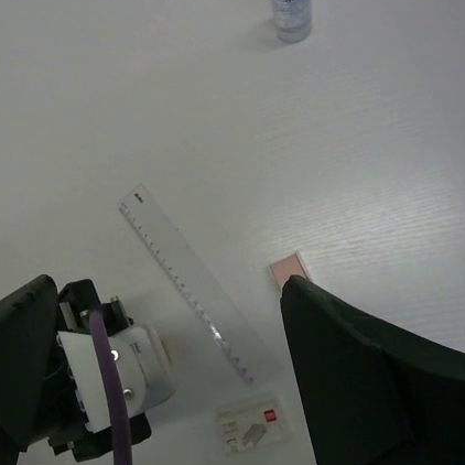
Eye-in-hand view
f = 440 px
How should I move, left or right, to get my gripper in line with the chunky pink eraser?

Right

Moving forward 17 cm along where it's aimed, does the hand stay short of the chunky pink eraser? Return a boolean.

False

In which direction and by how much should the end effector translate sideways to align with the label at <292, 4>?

Right: 9.6 cm

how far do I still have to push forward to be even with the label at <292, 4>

26.2 cm

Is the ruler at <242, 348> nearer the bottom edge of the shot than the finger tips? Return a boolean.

True

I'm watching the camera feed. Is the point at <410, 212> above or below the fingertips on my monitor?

Above

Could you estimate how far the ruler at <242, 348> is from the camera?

36.7 cm

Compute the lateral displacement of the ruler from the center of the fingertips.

Right: 6.1 cm

